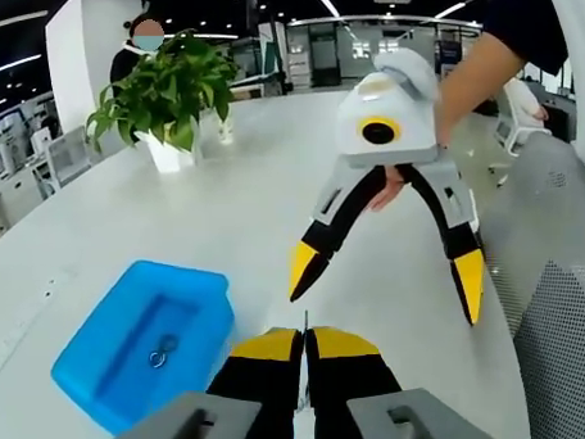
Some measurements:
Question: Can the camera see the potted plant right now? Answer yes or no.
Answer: yes

